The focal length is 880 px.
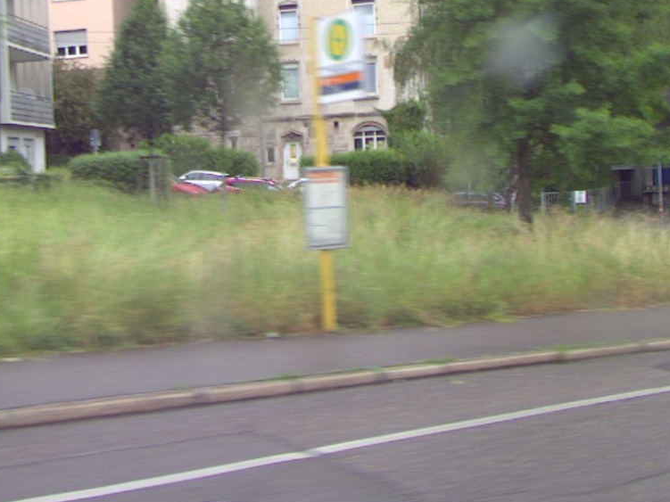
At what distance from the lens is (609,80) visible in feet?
58.7

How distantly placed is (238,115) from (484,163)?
16.6 feet

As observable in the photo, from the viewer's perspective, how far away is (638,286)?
46.7 ft

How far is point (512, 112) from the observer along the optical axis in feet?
57.7

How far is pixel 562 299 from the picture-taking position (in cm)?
1303

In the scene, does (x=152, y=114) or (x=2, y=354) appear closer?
(x=2, y=354)

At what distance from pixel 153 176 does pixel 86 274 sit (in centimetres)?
1981

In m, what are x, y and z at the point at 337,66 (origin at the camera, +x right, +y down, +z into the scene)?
(0.01, -1.89, 9.40)

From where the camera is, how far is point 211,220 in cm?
1568

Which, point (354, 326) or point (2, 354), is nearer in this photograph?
point (2, 354)

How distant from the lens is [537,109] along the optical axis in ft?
58.1

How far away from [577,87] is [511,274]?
710cm

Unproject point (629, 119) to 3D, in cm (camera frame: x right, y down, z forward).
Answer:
(490, -217, 1580)

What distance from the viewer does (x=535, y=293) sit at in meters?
12.7

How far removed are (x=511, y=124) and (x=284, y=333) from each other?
949 centimetres

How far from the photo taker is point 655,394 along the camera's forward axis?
25.8ft

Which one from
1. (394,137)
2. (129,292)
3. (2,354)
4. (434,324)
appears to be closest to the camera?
(2,354)

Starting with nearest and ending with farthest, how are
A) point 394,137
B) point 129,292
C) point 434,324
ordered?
point 129,292
point 434,324
point 394,137

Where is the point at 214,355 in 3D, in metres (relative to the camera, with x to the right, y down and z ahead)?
(-1.27, 1.04, 9.14)

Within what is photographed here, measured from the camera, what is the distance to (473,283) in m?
12.0

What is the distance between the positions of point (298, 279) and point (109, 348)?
8.24 feet

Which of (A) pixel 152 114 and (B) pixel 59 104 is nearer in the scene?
(A) pixel 152 114

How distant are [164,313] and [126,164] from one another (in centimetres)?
2050
